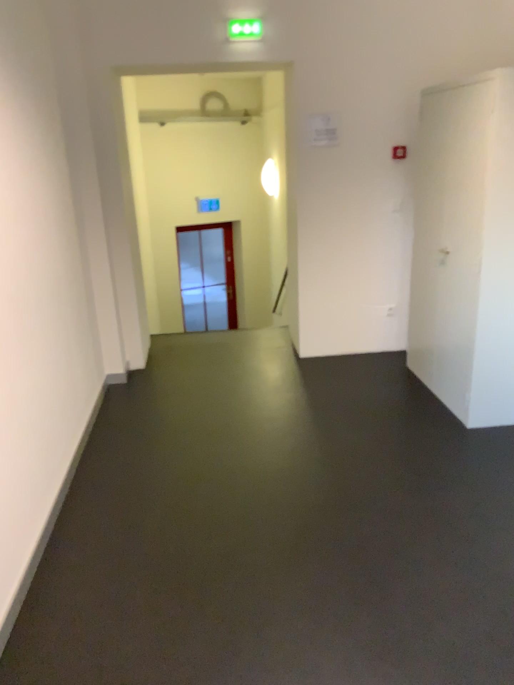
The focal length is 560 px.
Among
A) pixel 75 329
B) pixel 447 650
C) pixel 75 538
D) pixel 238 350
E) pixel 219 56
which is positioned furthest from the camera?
pixel 238 350

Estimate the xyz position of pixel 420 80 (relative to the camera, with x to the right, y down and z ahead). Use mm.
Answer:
(1143, -1771, 3889)

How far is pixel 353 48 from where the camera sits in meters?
3.80

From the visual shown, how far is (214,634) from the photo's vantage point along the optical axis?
1.92 metres

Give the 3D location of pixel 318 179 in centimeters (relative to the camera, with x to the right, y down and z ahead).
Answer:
(46, -113, 407)

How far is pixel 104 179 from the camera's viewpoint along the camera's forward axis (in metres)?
3.86

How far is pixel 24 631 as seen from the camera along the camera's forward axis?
6.45ft

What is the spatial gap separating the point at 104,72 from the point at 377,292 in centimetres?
249

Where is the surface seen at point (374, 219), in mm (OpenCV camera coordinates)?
(890, -865, 4188)

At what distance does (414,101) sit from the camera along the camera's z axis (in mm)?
3945

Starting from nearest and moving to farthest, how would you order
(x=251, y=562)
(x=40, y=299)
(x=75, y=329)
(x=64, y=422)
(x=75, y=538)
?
(x=251, y=562)
(x=75, y=538)
(x=40, y=299)
(x=64, y=422)
(x=75, y=329)

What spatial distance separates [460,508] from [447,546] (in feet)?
0.91

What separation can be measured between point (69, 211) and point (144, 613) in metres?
2.29

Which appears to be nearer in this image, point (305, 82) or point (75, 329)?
point (75, 329)

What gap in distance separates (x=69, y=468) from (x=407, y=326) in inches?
105

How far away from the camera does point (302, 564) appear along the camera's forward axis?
223 cm

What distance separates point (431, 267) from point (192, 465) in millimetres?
1967

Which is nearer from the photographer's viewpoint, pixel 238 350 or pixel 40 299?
pixel 40 299

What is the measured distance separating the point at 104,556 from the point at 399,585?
1178mm

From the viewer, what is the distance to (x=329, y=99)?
12.7ft

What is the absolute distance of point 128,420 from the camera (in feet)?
11.5

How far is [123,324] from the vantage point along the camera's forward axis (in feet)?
13.5
